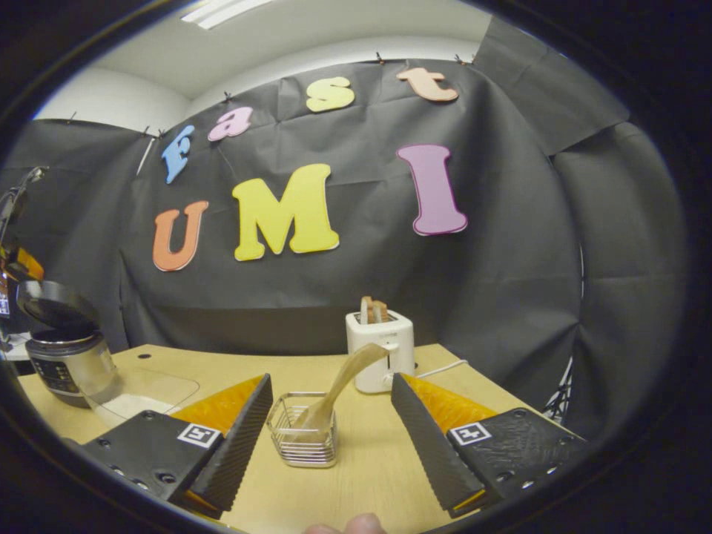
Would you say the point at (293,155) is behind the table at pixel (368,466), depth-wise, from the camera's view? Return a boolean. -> True
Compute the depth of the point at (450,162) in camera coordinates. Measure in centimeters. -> The point at (450,162) has a depth from the camera of 62.2cm.
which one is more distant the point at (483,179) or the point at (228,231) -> Between the point at (228,231) and the point at (483,179), the one that lies farther from the camera is the point at (228,231).
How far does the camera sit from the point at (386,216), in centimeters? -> From the look of it, the point at (386,216) is 64.1cm from the camera.
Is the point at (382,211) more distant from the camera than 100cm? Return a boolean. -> False
